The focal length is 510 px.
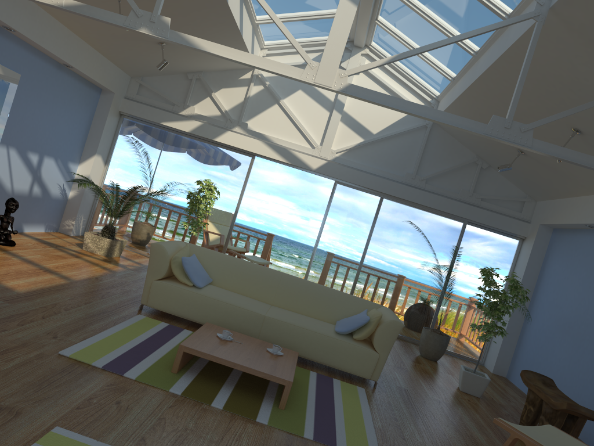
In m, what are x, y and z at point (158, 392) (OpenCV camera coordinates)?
(-0.84, 1.02, 3.11)

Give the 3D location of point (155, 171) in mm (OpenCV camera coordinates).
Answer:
(-2187, -795, 7964)

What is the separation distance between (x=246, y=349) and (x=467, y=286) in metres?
4.85

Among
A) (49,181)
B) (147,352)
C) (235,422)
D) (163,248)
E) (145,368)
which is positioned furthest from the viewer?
(49,181)

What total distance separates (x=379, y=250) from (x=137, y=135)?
4.12 m

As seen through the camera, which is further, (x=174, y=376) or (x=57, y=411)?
(x=174, y=376)

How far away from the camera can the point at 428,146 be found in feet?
25.3

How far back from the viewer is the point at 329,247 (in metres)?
7.76

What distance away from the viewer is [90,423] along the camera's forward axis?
2.51 meters

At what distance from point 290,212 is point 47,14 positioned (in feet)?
30.9

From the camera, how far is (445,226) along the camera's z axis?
25.2 feet

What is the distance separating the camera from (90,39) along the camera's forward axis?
250 inches

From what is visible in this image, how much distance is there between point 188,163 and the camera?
7.94 metres

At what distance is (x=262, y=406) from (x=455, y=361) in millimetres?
4657

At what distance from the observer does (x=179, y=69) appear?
7694 millimetres

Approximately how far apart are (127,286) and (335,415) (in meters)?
2.96

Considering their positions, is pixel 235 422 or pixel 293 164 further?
pixel 293 164

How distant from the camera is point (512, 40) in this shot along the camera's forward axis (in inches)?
177

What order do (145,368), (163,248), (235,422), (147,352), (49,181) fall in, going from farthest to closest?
(49,181), (163,248), (147,352), (145,368), (235,422)

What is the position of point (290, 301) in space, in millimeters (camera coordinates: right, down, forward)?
(-68, 806, 5278)

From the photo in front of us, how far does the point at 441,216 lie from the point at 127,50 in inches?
196

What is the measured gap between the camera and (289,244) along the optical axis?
47.2ft
